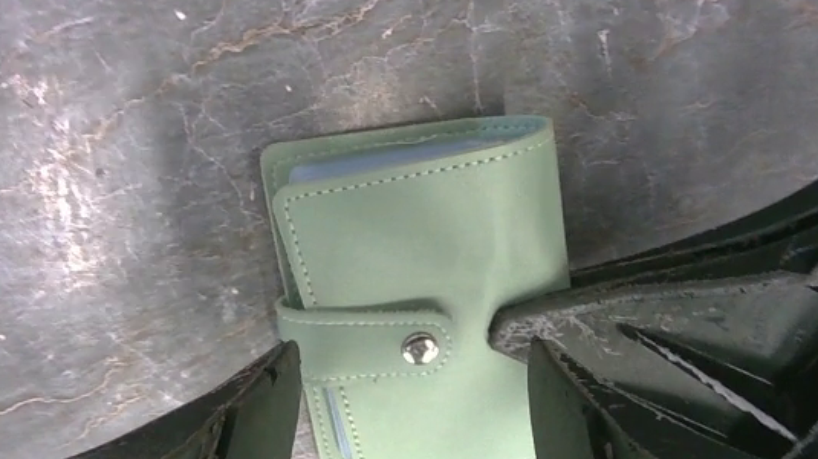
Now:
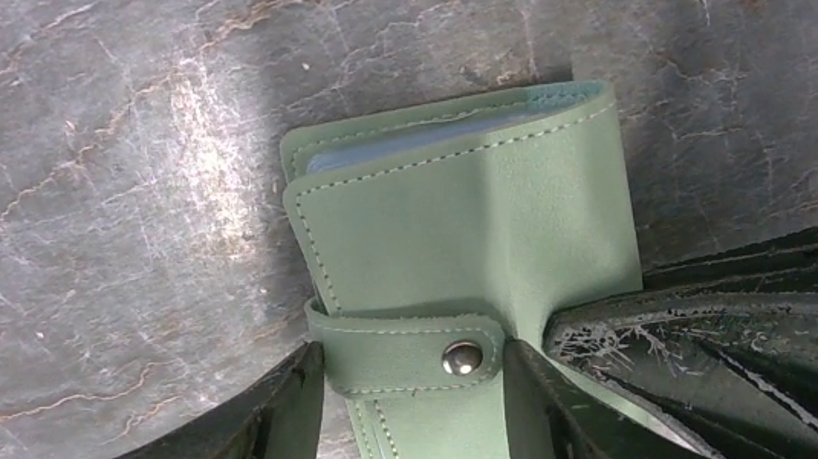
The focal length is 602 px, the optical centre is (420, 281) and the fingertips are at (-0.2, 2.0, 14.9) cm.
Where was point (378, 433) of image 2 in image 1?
[338, 420]
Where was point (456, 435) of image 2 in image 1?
[411, 419]
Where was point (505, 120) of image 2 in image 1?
[465, 144]
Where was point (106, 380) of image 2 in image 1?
[68, 382]
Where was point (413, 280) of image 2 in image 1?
[381, 279]
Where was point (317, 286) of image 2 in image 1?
[294, 284]
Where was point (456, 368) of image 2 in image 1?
[415, 357]
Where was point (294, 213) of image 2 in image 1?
[281, 216]
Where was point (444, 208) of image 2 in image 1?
[412, 216]
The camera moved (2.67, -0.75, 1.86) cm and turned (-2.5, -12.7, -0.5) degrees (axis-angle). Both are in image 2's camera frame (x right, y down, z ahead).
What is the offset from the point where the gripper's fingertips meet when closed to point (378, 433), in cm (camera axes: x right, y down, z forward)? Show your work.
Match in image 1: (338, 420)
Lens distortion: small
Without the rotation = (338, 420) rotated by (2.5, 12.7, 0.5) degrees = (471, 392)
Shift in x = 471 - 378 = 93 px
Pixels from centre = 471 - 420 = 51 px
Depth = (focal length * move right - pixels from centre * move ahead) / shift = (602 * 2.67 - 51 * 1.86) / 93 = (1607.34 - 94.86) / 93 = 1512.48 / 93 = 16.3 cm
Right of the camera = (x - centre x) * depth / focal length = (378 - 420) * 16.3 / 602 = -1.1 cm
Down from the camera = (y - centre y) * depth / focal length = (433 - 281) * 16.3 / 602 = 4.1 cm
Offset = (right, down, depth) - fingertips = (-1.1, 4.1, 16.3) - (-0.2, 2.0, 14.9) = (-0.9, 2.1, 1.4) cm
Between the fingers? no
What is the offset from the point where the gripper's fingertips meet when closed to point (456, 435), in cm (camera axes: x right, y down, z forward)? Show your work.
Match in image 1: (411, 419)
Lens distortion: small
Without the rotation = (411, 419) rotated by (2.5, 12.7, 0.5) degrees = (545, 395)
Shift in x = 545 - 456 = 89 px
Pixels from centre = 545 - 420 = 125 px
Depth = (focal length * move right - pixels from centre * move ahead) / shift = (602 * 2.67 - 125 * 1.86) / 89 = (1607.34 - 232.5) / 89 = 1374.84 / 89 = 15.4 cm
Right of the camera = (x - centre x) * depth / focal length = (456 - 420) * 15.4 / 602 = 0.9 cm
Down from the camera = (y - centre y) * depth / focal length = (435 - 281) * 15.4 / 602 = 3.9 cm
Offset = (right, down, depth) - fingertips = (0.9, 3.9, 15.4) - (-0.2, 2.0, 14.9) = (1.1, 1.9, 0.5) cm
Between the fingers? maybe
